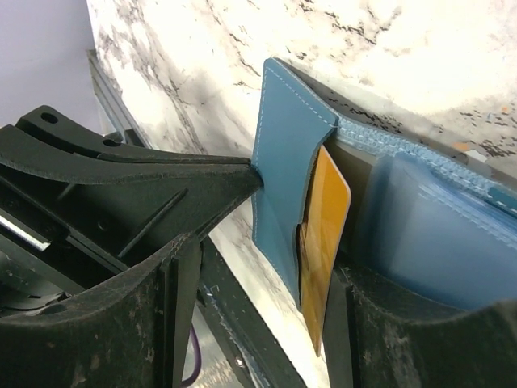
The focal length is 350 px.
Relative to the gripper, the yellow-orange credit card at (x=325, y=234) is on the right.
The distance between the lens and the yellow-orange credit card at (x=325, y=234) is 11.3 centimetres.
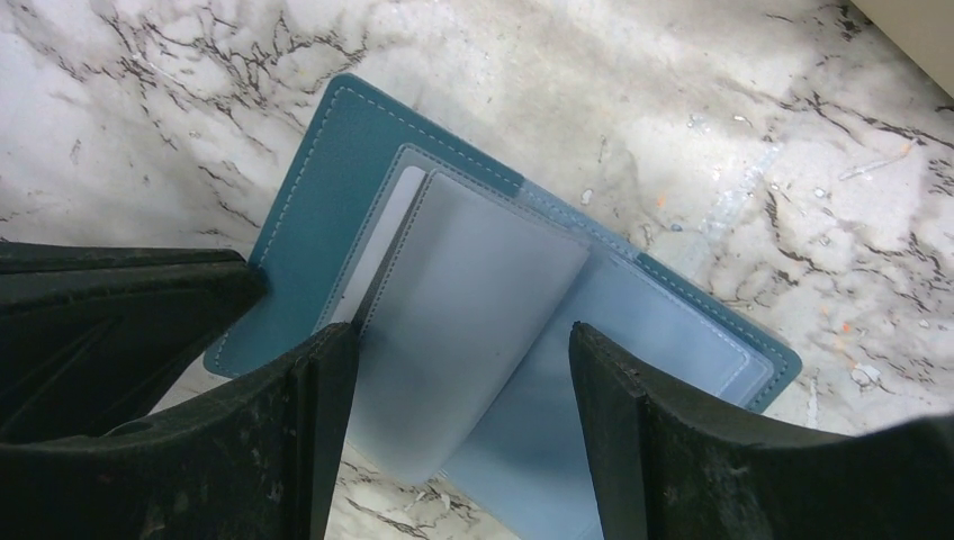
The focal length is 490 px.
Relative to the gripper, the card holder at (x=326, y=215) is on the left.
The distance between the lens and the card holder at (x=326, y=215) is 13.7 centimetres.
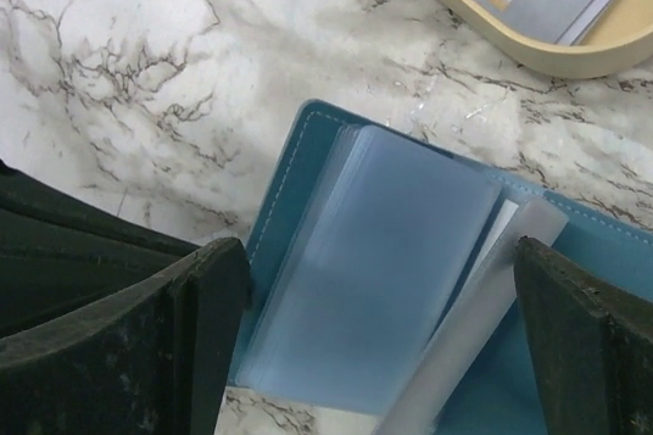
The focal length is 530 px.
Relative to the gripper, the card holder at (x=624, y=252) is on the right.
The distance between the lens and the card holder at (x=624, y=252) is 16.9 centimetres.
